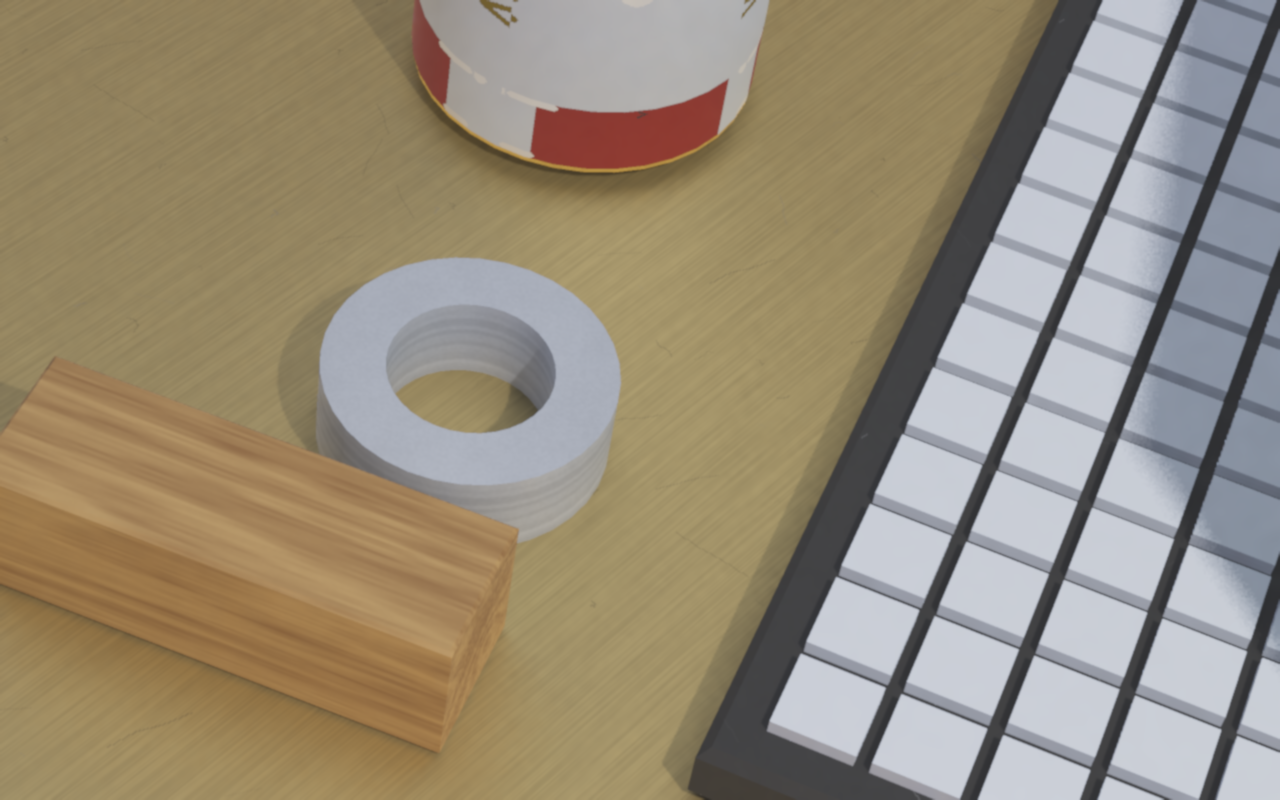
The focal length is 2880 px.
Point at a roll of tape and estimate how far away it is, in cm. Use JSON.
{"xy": [487, 338], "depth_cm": 55.7}
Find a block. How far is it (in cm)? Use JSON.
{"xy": [250, 552], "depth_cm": 49.2}
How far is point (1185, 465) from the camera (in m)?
0.55
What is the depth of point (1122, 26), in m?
0.63
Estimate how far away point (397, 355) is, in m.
0.55
